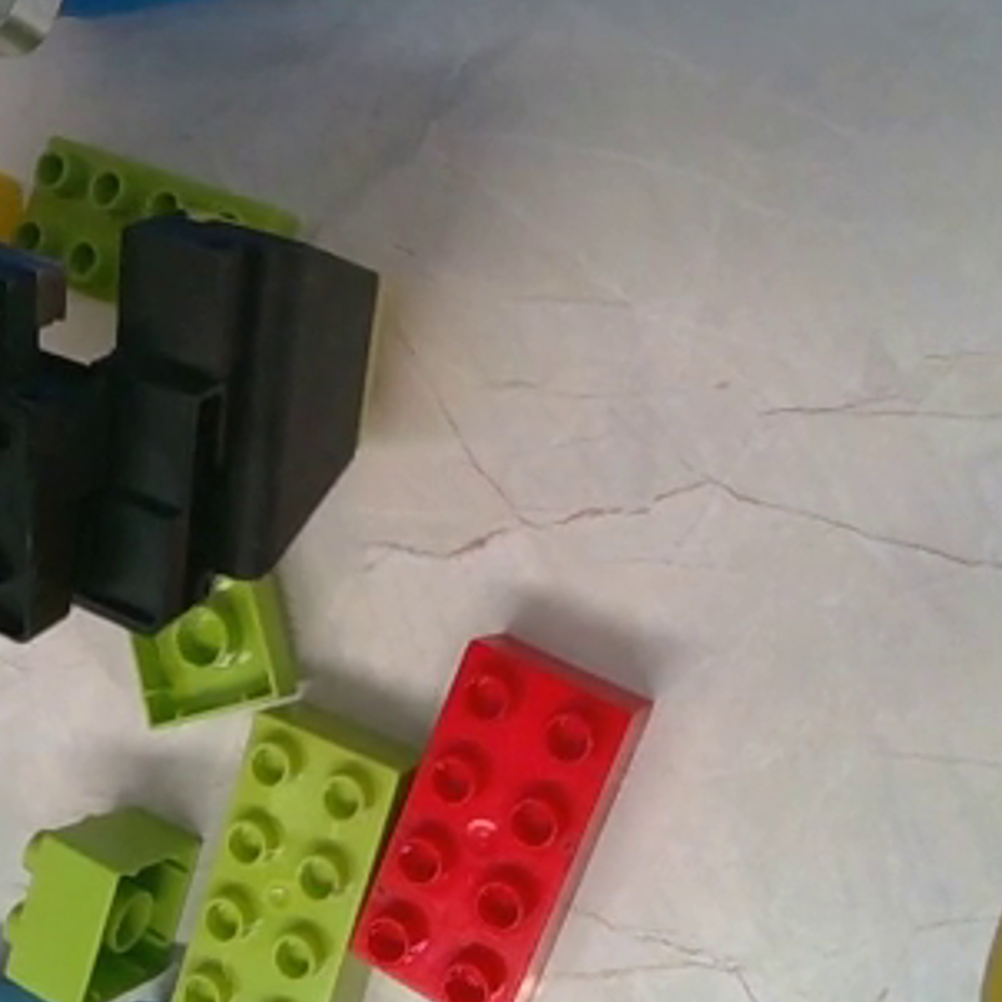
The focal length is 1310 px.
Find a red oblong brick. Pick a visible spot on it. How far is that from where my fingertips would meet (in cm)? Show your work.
Where the fingertips would meet: at (333, 957), depth: about 9.3 cm
Red oblong brick: at (505, 834), depth: about 22.9 cm
Ahead = object depth - fingertip depth = 22.9 - 9.3 = 13.6 cm
Right of the fingertips: about 3.2 cm
Down from the fingertips: about 3.0 cm
Straight-line distance = sqrt(ahead^2 + right^2 + down^2) = sqrt(13.6^2 + 3.2^2 + 3.0^2) = 14.3 cm
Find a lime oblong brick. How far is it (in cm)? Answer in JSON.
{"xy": [296, 887], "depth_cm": 24.4}
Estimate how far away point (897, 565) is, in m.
0.221
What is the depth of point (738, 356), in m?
0.235
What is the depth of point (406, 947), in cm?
23.2
